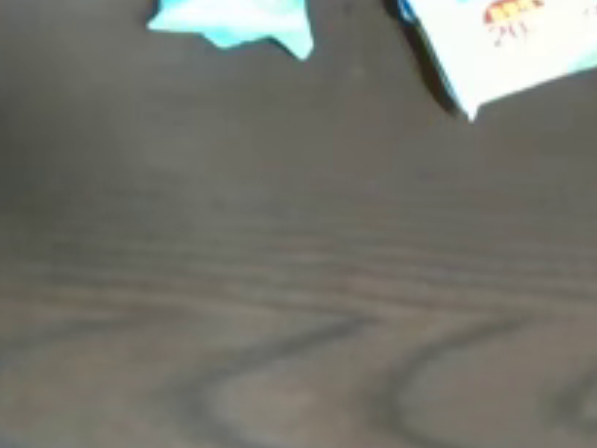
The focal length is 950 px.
pixel [437, 308] distance from lens (metres): 0.490
true distance pixel [30, 431] to pixel [516, 379] (metres): 0.240
pixel [264, 101] camera range (metres): 0.486
estimated depth of pixel [30, 431] (metres): 0.389
pixel [1, 118] compared to pixel [516, 379], nearer: pixel [1, 118]
sensor-to-pixel [226, 165] distance (metres): 0.466
pixel [212, 443] distance from lens (metres): 0.422
distance pixel [1, 118] to pixel [212, 443] (metres): 0.177
